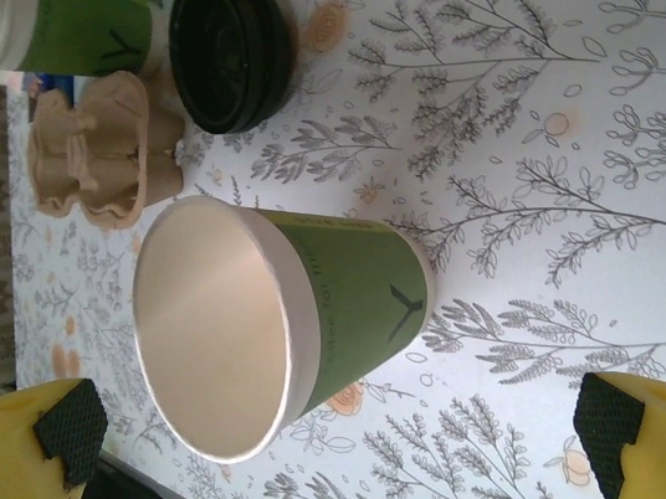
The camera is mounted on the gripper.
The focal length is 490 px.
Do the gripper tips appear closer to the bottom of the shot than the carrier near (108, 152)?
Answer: yes
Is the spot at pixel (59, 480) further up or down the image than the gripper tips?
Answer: down
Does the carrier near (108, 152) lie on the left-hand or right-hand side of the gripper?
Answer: left
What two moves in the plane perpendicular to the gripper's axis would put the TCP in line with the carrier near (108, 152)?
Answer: 0.176 metres left, then 0.045 metres down
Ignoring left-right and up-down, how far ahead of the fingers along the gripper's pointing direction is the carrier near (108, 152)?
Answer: 0.295 metres
